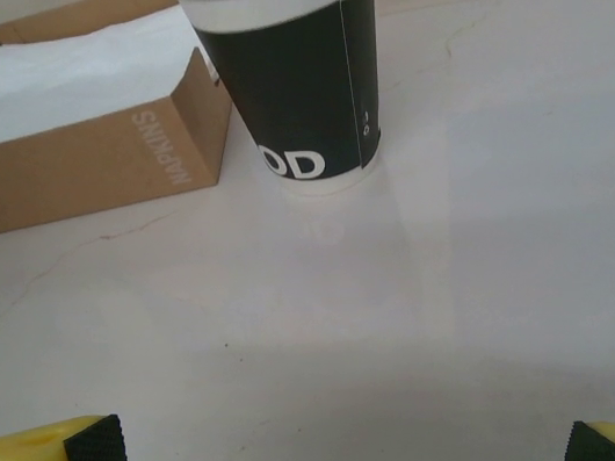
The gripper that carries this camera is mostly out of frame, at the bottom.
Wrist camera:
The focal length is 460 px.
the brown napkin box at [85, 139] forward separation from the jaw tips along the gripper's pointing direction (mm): 181
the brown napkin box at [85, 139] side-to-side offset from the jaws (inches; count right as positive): -5.5
